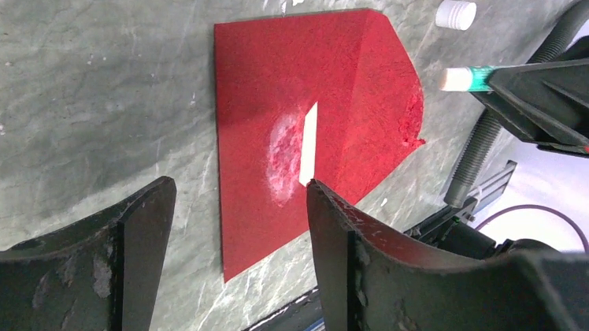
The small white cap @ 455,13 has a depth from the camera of 24.9 cm.
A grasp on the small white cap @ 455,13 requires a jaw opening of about 2.6 cm.
